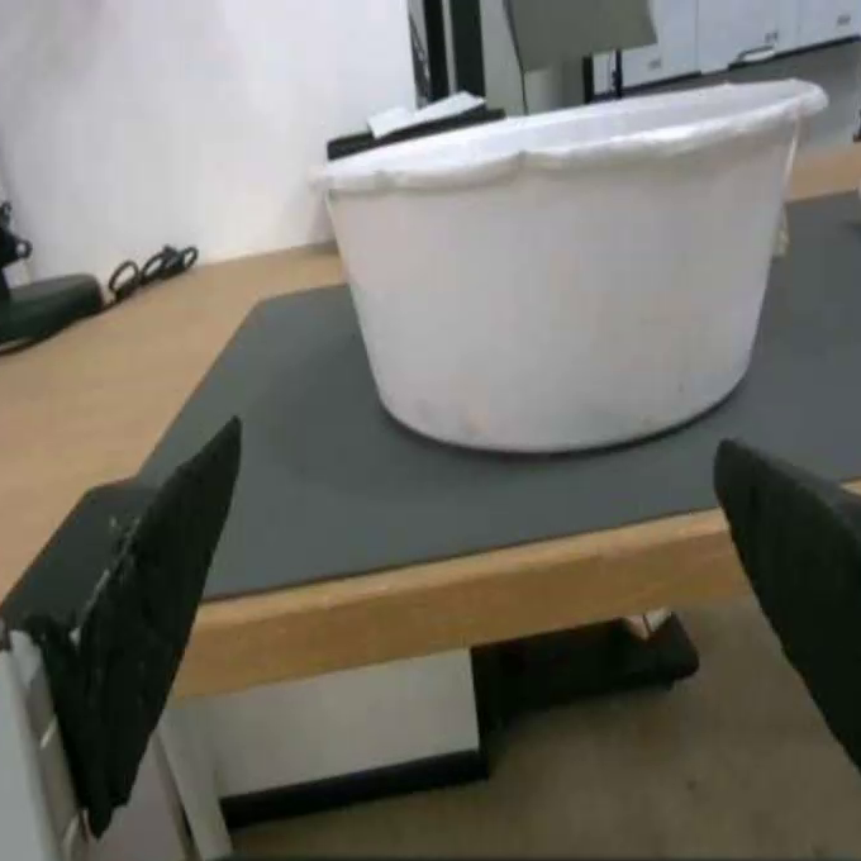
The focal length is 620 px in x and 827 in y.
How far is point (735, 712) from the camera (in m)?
1.15
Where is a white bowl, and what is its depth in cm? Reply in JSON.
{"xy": [561, 258], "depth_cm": 22.0}
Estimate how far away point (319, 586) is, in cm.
23.1
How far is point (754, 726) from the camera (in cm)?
112.3
